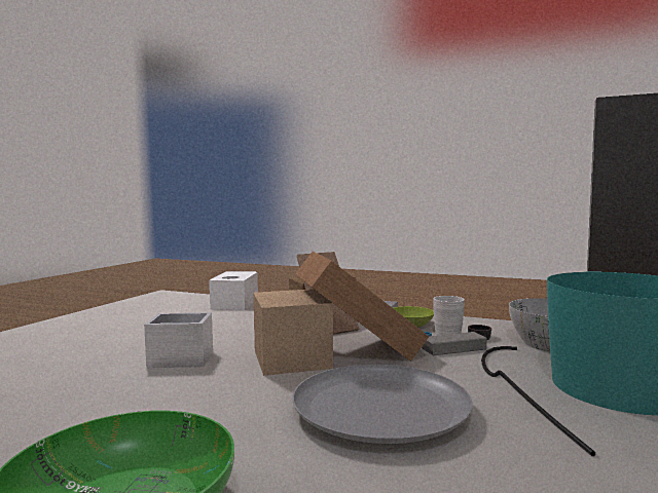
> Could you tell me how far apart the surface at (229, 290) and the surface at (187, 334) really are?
approximately 32.7 cm
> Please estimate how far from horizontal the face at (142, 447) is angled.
approximately 39°
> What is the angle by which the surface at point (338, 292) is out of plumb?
approximately 0°
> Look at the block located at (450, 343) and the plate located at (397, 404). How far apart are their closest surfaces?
approximately 10.4 cm
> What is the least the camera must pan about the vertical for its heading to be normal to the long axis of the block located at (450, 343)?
approximately 17°
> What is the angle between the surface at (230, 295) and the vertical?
approximately 0°
